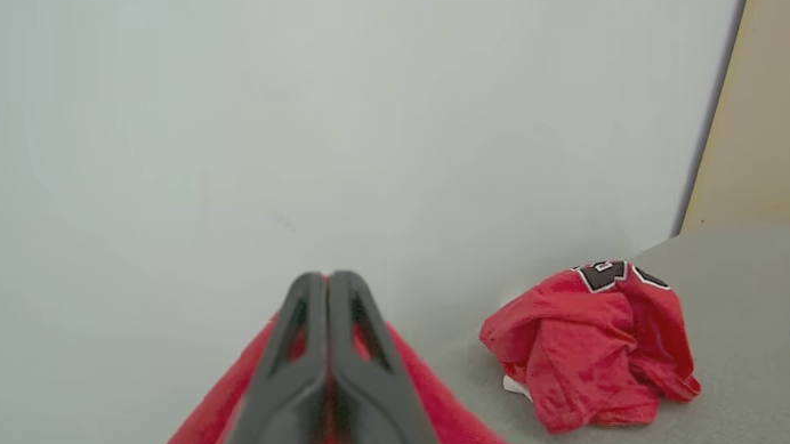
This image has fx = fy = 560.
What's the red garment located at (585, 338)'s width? 15.4 cm
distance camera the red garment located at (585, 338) 49.0 cm
